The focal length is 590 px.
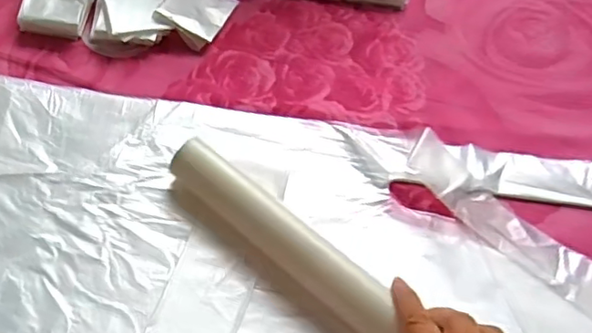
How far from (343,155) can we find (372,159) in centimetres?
2.4

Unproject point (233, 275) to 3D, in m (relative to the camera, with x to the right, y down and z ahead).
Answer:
(-0.051, 0.085, 0.463)

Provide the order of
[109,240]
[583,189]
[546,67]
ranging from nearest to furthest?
1. [109,240]
2. [583,189]
3. [546,67]

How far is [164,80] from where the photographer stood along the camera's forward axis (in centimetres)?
55.8

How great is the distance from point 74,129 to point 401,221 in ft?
0.95

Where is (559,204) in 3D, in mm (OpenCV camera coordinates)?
(203, 33, 556)

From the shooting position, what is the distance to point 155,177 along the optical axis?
498mm

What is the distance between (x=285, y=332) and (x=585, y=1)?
0.48 meters

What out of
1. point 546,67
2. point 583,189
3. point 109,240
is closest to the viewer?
point 109,240

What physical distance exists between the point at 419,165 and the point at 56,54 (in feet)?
1.15

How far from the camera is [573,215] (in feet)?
1.81

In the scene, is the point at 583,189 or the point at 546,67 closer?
the point at 583,189

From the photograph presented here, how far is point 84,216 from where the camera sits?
465 millimetres

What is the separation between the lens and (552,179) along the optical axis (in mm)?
565

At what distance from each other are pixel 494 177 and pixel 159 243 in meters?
0.28

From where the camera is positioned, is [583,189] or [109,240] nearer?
[109,240]

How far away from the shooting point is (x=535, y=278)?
1.685ft

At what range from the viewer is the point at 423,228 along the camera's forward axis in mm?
518

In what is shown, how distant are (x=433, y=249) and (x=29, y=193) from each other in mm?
330

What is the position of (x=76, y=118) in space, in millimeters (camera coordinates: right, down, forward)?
(-200, -45, 512)

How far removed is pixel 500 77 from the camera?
0.63 metres

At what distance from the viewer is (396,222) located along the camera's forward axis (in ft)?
1.70

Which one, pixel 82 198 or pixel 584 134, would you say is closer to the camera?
pixel 82 198
